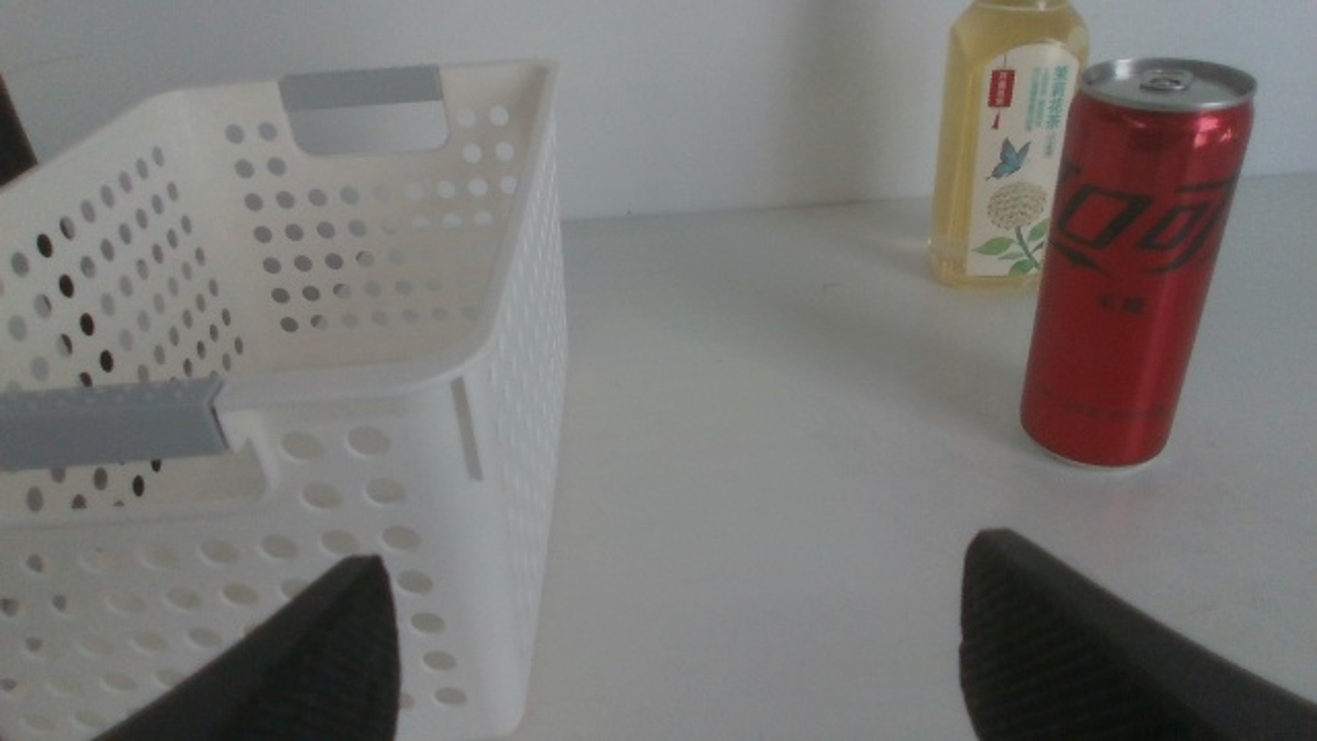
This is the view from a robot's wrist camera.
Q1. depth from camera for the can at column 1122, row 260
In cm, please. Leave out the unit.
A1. 32

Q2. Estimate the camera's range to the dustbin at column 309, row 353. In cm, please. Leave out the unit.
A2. 48

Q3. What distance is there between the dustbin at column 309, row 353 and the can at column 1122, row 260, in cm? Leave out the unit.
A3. 38

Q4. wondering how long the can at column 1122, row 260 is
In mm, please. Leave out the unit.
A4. 149

